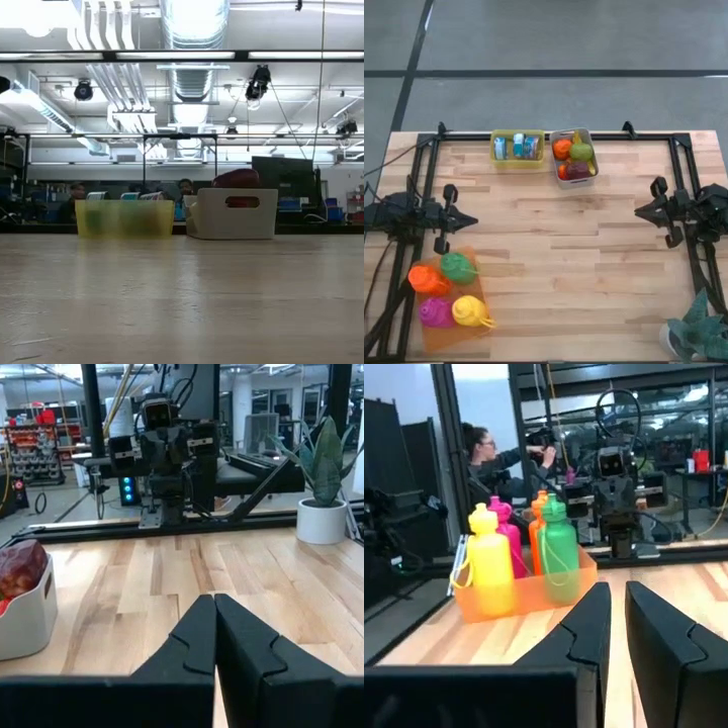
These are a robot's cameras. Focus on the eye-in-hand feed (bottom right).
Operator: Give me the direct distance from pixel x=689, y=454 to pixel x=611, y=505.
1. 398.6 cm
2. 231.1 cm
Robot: 1. 398.6 cm
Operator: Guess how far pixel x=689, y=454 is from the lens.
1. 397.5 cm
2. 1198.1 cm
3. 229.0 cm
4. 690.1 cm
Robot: 1. 397.5 cm
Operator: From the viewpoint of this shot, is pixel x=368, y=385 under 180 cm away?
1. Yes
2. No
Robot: 2. No
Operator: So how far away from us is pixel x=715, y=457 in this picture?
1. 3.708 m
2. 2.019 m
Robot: 1. 3.708 m
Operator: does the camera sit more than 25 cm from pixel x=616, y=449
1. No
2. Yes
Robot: 2. Yes
